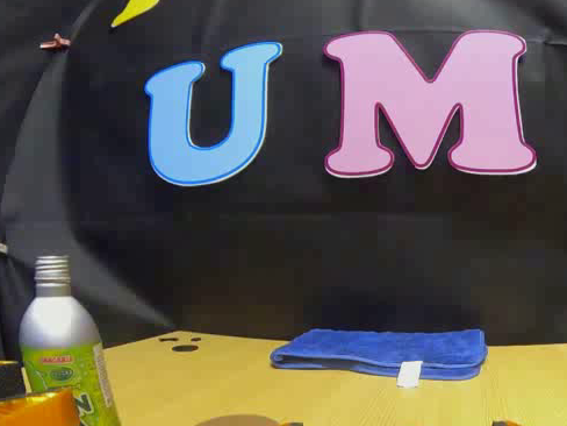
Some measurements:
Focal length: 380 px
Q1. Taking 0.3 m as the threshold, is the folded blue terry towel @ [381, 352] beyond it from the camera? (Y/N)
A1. Y

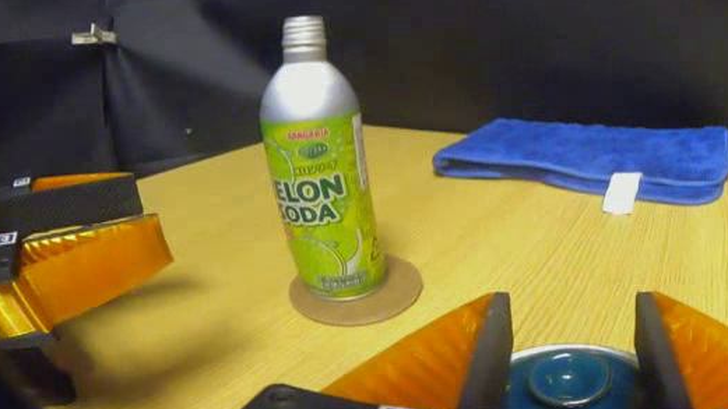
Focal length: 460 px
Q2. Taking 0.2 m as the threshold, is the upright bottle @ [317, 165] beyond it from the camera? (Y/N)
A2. Y

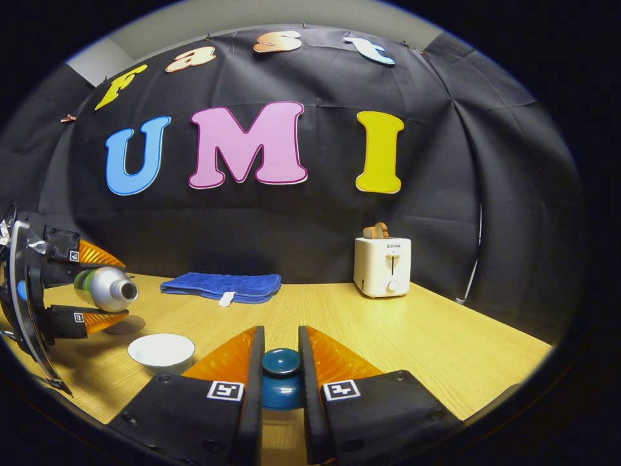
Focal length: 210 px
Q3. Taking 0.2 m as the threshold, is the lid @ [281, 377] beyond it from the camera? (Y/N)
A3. N

